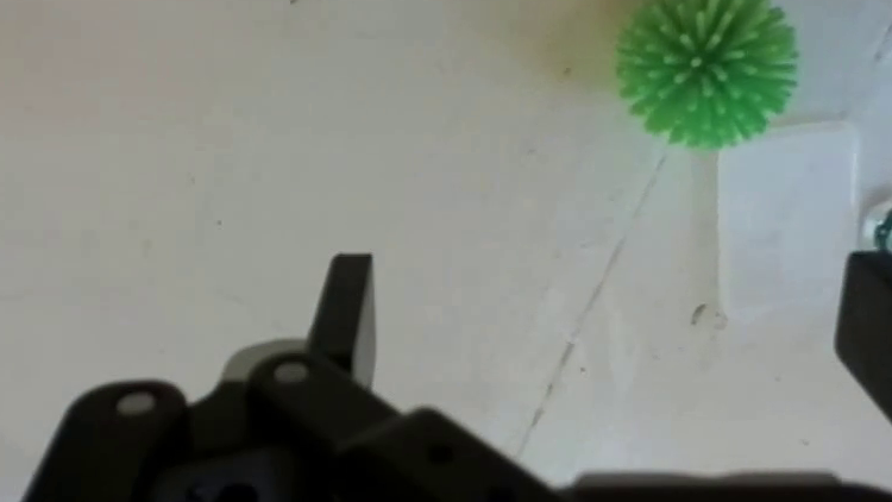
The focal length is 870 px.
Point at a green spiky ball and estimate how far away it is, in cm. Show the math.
Location: (709, 39)
Opposite edges: (619, 61), (795, 61)
Size in pixels = 795 - 619 = 176 px
Real size ≈ 3.6 cm
Distance from the camera = focal length * real size / size in pixels = 870 * 3.6 / 176 = 17.8 cm
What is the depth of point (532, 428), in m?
0.245
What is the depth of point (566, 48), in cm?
20.5
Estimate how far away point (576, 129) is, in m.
0.213
